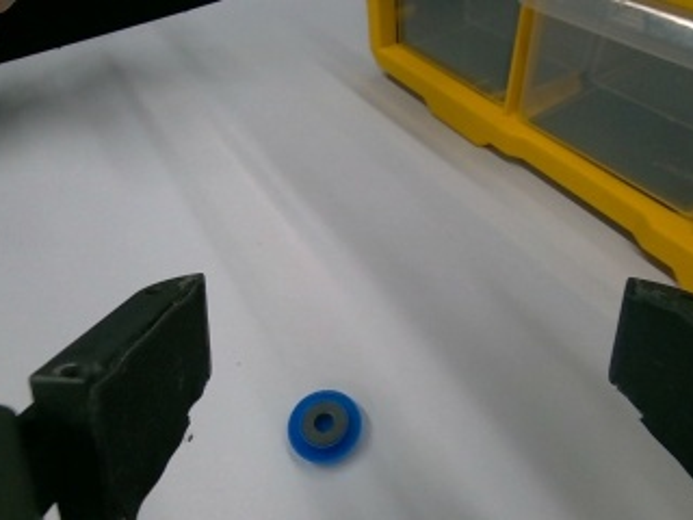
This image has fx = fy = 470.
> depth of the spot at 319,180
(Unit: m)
0.292m or so.
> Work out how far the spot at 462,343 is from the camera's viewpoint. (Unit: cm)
It's roughly 20.9cm from the lens.
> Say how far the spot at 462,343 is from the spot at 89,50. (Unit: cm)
Approximately 44.1cm.
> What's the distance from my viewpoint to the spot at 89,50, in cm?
Close to 44.5cm.
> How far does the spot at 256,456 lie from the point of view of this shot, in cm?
Close to 18.7cm.
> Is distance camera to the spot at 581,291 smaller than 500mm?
yes
